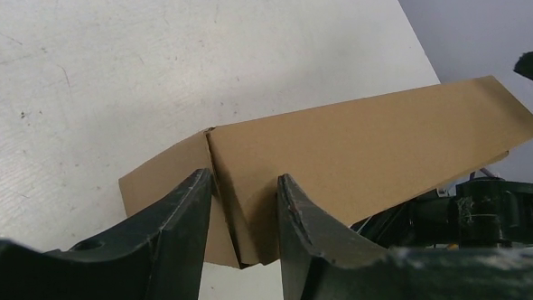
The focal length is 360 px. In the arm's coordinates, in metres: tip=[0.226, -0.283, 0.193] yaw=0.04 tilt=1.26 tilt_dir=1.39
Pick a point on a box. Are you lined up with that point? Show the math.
Box: at (365, 155)
Spot straight below the gripper: (241, 180)
Error right in the picture ≈ 0.072 m
Error up in the picture ≈ 0.020 m
Picture right, in the arm's axes = (cos(yaw), sin(yaw)) = (cos(0.04), sin(0.04)) = (0.999, 0.040)
Picture up, in the arm's axes = (-sin(yaw), cos(yaw)) = (-0.040, 0.999)
Move = error right · picture right + error up · picture up = 0.072 · (0.999, 0.040) + 0.020 · (-0.040, 0.999) = (0.071, 0.023) m
Goal = tip + move = (0.226, -0.283) + (0.071, 0.023) = (0.297, -0.260) m
Length of the move = √(0.071² + 0.023²) = 0.075 m
Lined up (within 0.02 m)? 0.075 ≥ 0.02, so no
